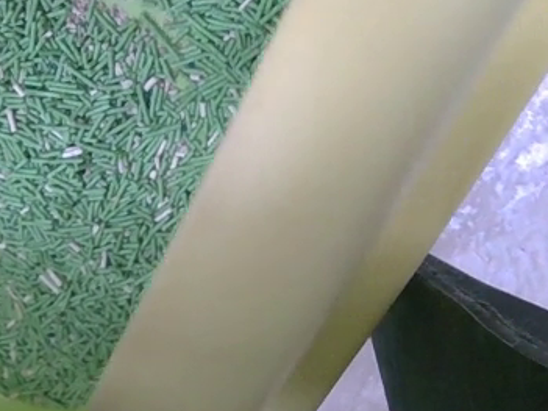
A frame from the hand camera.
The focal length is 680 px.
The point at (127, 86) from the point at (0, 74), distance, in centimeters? 4.3 centimeters
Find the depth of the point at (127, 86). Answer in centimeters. 21.0 centimeters
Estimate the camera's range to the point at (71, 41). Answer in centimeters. 20.4 centimeters
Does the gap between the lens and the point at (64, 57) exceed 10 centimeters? yes
